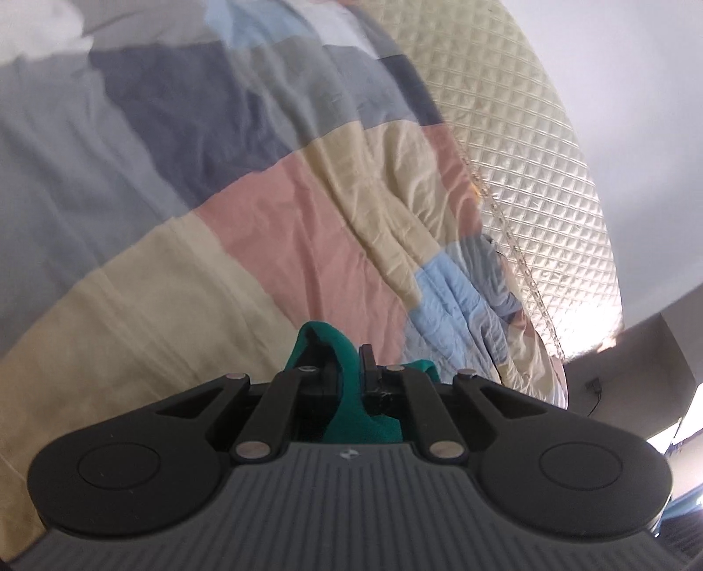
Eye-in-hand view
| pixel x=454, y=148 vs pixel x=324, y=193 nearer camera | pixel x=324, y=193 |
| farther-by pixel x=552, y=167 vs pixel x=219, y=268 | 637mm |
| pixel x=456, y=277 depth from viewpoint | 568mm |
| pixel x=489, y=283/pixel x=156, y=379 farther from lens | pixel x=489, y=283 |
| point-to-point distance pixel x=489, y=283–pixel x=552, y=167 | 537mm |
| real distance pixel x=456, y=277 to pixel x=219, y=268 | 455mm |
